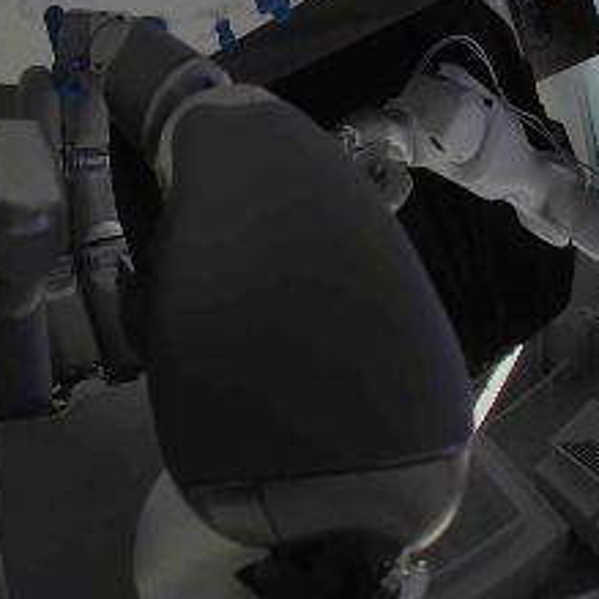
- point [436, 244] further from lens than point [263, 42]
A) No B) Yes
- B
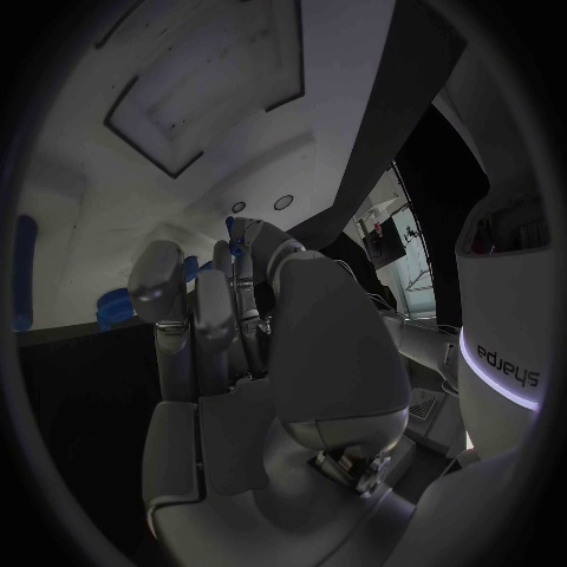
- point [356, 174] further from lens than point [284, 141]
A) No B) Yes
- B
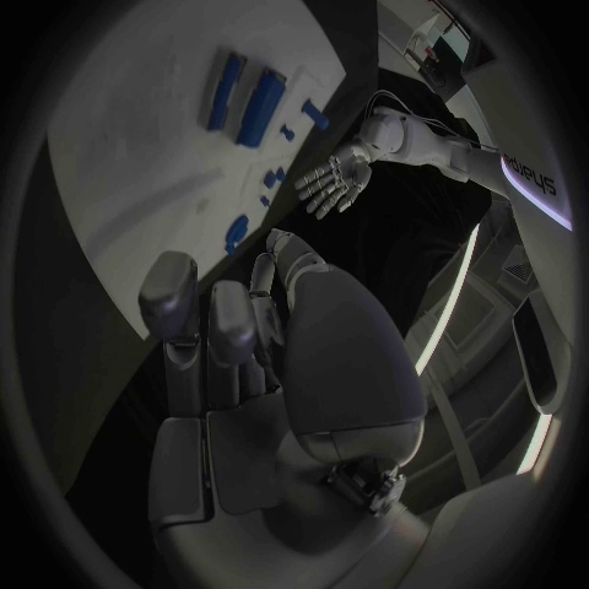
- point [176, 144] further from lens than point [421, 336]
A) No B) Yes
- A
